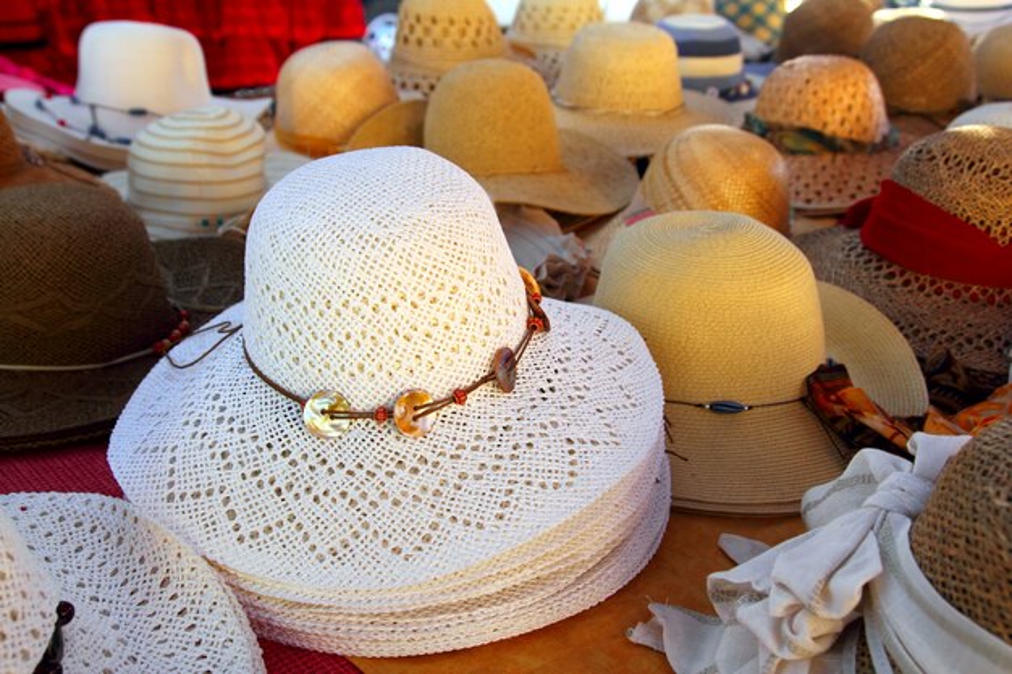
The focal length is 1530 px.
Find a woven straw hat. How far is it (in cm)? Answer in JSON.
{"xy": [382, 484], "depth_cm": 101.8}
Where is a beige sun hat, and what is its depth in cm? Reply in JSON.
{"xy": [747, 354], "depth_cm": 117.1}
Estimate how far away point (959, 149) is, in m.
1.295
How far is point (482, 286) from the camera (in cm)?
104.9
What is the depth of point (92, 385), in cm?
124.5
